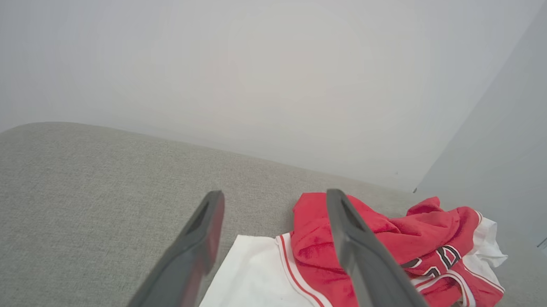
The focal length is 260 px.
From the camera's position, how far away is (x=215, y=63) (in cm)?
56.7

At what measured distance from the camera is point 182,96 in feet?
1.968

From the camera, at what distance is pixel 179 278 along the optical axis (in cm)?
6.8

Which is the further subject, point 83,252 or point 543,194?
point 543,194

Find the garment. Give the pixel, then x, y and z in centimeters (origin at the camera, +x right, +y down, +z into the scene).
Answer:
(416,246), at (15.1, 9.8, 26.6)

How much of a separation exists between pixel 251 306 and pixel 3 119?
74.3 cm

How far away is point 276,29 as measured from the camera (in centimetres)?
54.2

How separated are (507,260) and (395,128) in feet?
1.273

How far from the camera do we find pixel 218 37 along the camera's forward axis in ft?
1.770

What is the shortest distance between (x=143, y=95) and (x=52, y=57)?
0.186 metres

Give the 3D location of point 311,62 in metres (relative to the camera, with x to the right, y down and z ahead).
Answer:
(0.086, -0.208, 0.588)

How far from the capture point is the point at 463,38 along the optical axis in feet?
1.946

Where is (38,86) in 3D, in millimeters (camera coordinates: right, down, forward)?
(-515, -146, 559)

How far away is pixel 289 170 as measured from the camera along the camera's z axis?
467 millimetres

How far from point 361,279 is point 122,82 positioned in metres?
0.644

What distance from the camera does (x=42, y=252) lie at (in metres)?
0.229

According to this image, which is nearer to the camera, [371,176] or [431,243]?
[431,243]

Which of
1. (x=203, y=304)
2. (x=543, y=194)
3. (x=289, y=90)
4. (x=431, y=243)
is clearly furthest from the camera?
(x=543, y=194)
